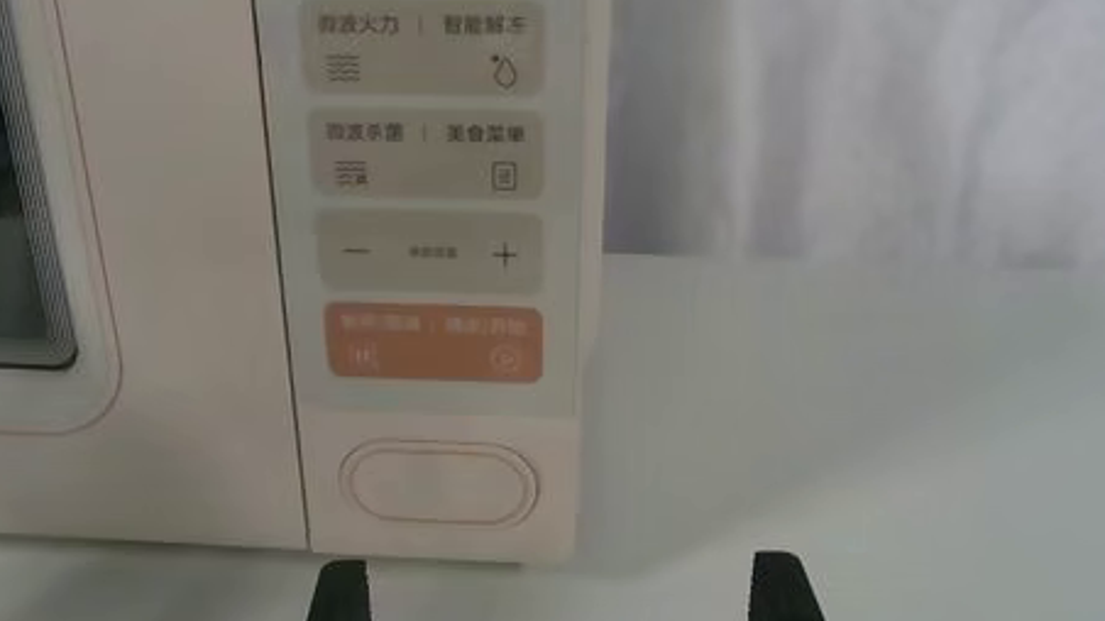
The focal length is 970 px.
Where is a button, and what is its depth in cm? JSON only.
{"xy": [438, 485], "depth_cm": 27.8}
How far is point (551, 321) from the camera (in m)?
0.254
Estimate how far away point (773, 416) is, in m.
0.388
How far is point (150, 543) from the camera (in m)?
0.313
